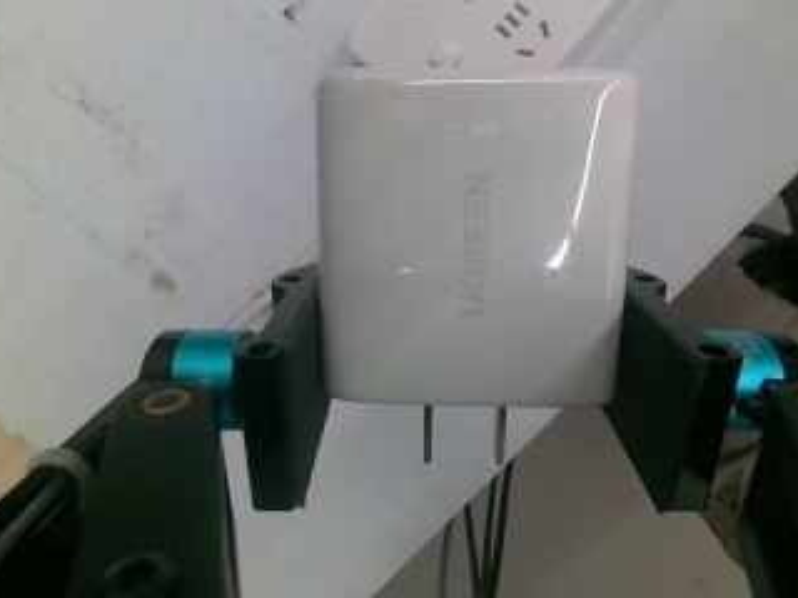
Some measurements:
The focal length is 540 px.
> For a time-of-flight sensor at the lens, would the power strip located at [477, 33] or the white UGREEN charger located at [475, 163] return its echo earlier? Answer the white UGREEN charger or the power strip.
the white UGREEN charger
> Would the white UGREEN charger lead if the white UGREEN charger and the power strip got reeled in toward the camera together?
yes
